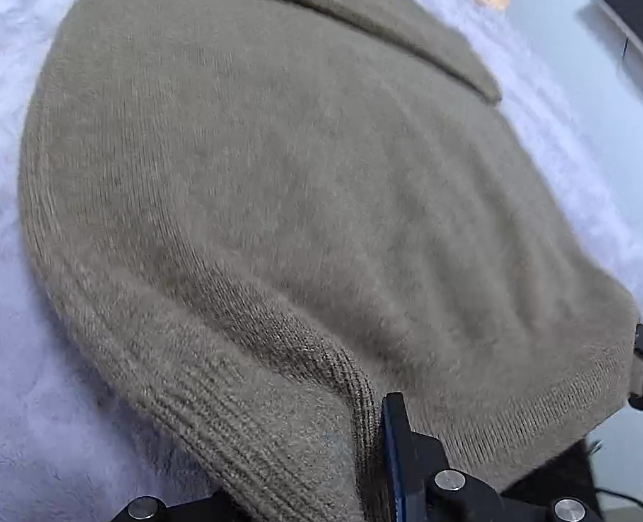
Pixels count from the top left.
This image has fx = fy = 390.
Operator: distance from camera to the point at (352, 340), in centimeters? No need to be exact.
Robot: 15
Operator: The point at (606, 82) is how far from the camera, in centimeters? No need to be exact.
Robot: 109
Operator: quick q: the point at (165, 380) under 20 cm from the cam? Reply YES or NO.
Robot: YES
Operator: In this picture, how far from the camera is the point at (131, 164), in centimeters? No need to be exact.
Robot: 13
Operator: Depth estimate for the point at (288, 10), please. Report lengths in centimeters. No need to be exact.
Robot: 25
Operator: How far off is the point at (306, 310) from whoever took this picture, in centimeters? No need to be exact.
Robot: 14
